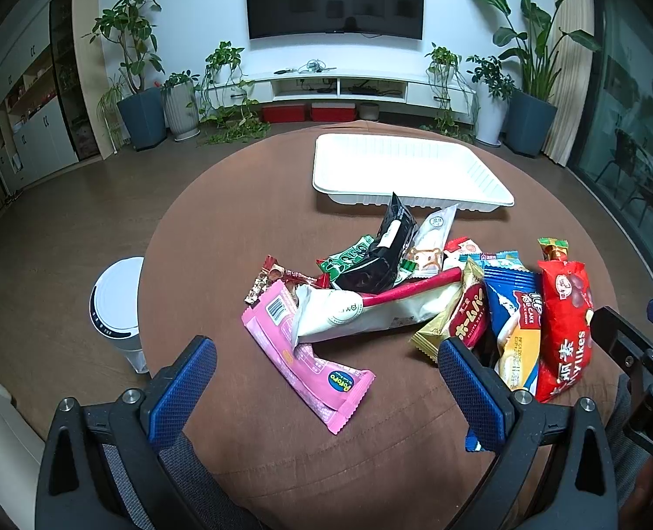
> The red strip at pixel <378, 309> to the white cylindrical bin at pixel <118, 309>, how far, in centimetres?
59.9 cm
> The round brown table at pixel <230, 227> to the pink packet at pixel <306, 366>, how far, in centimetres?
21.0 cm
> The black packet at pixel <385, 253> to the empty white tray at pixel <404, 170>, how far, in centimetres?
27.8 cm
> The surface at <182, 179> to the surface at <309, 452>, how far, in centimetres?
169.2 cm
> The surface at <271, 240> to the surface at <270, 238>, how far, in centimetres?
0.4 cm
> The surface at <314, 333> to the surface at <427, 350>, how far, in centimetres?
9.3 cm
